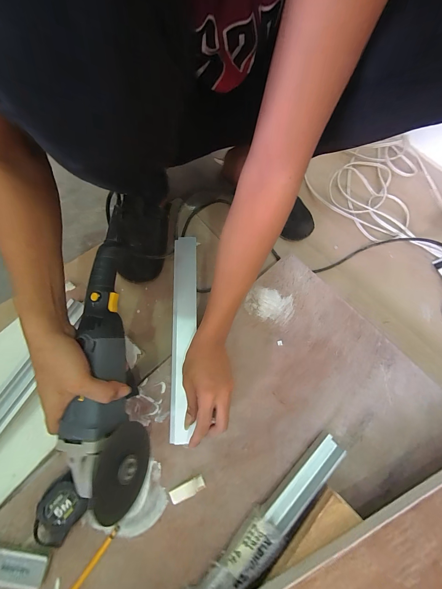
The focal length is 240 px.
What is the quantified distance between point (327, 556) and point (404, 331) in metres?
0.444

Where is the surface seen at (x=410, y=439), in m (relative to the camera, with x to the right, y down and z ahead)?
(0.328, 0.252, 0.412)

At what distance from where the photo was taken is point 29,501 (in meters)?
0.361

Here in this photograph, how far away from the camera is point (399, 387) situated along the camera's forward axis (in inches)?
17.32

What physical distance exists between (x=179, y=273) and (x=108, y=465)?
12.20 inches

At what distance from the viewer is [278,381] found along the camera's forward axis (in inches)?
17.02

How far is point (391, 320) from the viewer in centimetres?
54.6

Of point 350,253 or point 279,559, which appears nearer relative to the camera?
point 279,559

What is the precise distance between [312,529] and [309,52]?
0.534 m

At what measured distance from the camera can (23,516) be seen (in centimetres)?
35.4

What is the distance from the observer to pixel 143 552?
346 mm

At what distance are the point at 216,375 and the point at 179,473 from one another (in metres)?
0.181

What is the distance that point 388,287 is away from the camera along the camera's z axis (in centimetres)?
58.8

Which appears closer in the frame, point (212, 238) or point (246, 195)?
point (246, 195)

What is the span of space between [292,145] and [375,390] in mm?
438

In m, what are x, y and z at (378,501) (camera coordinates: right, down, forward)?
(0.254, 0.336, 0.384)

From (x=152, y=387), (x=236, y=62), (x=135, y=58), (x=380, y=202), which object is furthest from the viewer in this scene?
(x=380, y=202)

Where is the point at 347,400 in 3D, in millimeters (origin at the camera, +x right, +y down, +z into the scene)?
(230, 192, 431)

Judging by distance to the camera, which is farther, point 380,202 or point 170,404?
point 380,202

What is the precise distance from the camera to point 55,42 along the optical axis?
0.257 m

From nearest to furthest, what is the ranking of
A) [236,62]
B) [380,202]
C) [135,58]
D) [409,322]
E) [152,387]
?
1. [236,62]
2. [135,58]
3. [152,387]
4. [409,322]
5. [380,202]

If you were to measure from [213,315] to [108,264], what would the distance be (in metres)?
0.175

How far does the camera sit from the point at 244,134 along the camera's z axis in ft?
1.704
